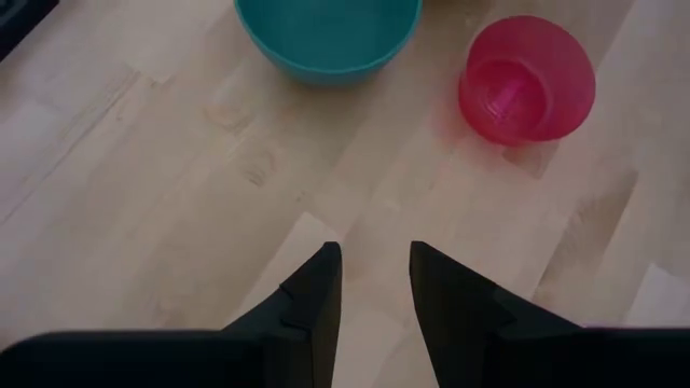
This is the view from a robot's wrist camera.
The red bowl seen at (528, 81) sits 0.324 m from the gripper's fingertips.
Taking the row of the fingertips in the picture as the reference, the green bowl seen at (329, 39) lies above it.
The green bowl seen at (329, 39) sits 0.280 m from the gripper's fingertips.
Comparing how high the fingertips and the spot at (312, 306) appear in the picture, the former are higher.
